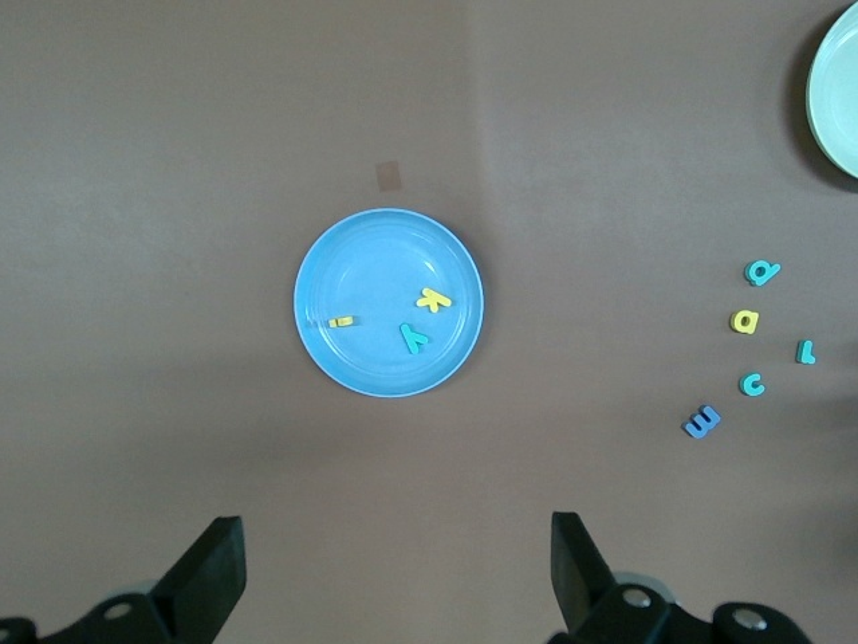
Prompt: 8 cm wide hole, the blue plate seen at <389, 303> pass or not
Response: No

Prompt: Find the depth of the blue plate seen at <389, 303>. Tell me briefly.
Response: In camera coordinates, the blue plate seen at <389, 303> has a depth of 55.9 cm.

